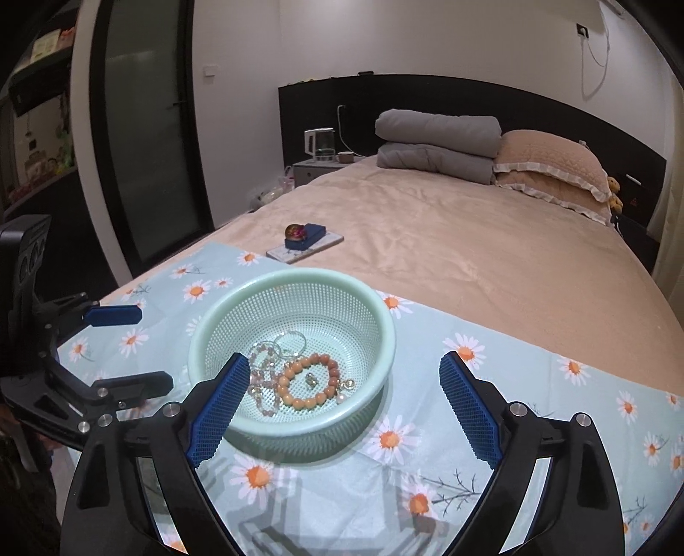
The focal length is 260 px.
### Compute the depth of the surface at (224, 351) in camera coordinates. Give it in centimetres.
Approximately 28.6 cm.

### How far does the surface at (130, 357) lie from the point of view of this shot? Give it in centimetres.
Approximately 29.5 cm.

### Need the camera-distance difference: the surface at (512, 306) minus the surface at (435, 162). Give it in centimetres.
Approximately -76.5 cm.

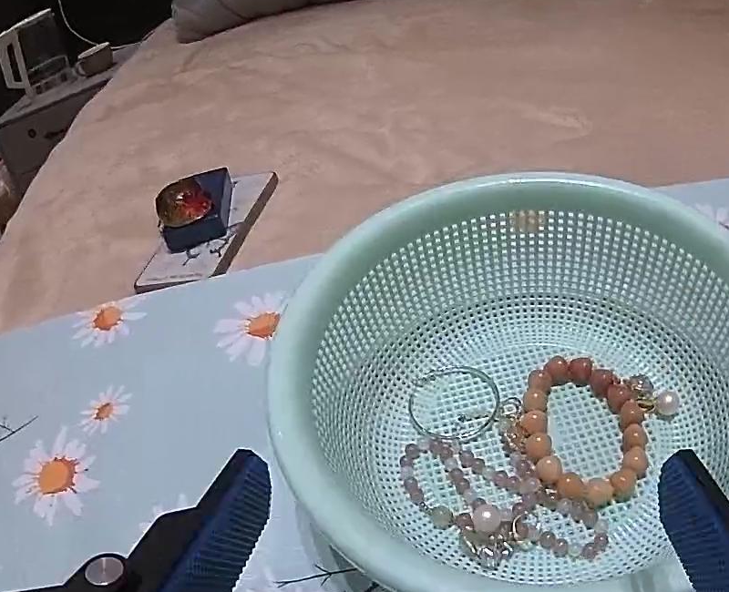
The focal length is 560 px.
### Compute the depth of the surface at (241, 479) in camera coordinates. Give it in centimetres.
Approximately 10.5 cm.

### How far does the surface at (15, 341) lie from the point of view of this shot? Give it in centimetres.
Approximately 38.9 cm.

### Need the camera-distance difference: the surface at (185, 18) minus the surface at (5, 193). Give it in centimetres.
Approximately -38.0 cm.

